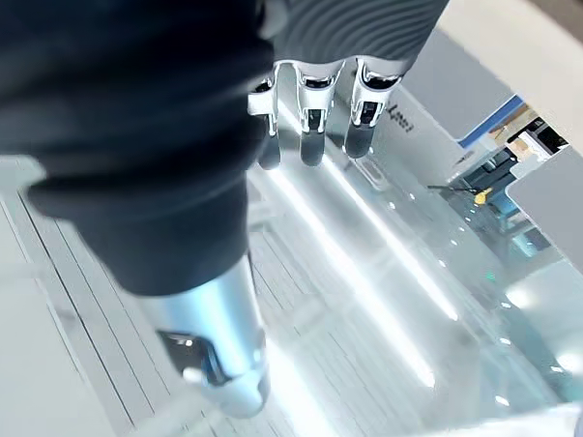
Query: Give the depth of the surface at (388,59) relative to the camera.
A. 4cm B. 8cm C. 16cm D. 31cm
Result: B
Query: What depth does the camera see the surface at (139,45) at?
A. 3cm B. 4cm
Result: B
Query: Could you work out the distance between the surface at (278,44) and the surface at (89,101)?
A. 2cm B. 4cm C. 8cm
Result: B
